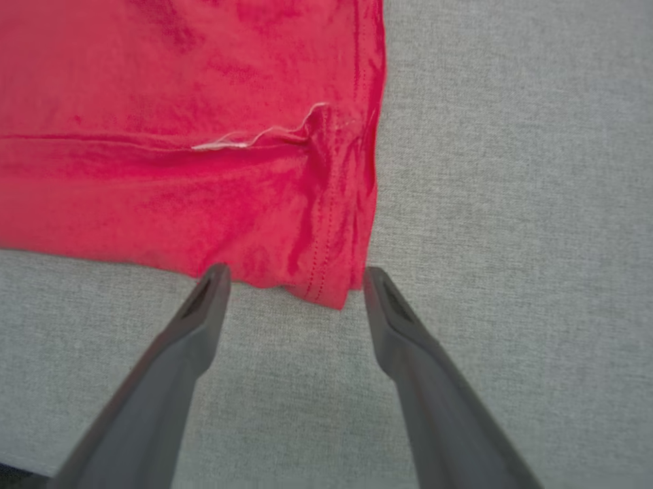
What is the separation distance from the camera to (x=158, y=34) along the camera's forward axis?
173 mm

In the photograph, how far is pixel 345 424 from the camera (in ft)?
0.509

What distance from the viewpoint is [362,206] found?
15.9cm

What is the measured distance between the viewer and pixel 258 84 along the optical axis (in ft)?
0.561

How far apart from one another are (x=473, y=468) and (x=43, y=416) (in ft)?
0.648

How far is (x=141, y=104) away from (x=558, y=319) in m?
0.231

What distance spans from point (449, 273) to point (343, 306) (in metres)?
0.052

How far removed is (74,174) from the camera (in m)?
0.158

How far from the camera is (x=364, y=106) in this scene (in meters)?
0.169

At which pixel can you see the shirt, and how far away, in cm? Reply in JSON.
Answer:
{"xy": [120, 170], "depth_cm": 15.8}

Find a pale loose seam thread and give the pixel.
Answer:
(256, 136)

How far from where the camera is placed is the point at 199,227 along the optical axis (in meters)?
0.155

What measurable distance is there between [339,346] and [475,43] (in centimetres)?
17.8

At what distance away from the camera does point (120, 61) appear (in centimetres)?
17.1

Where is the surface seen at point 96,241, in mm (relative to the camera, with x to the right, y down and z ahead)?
(-114, -1, 152)

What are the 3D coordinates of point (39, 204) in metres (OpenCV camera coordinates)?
(-0.149, -0.021, 0.153)

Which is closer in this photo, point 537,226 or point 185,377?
point 185,377

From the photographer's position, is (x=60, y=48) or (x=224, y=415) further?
(x=60, y=48)

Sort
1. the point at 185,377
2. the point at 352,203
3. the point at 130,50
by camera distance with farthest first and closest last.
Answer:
the point at 130,50 > the point at 352,203 > the point at 185,377
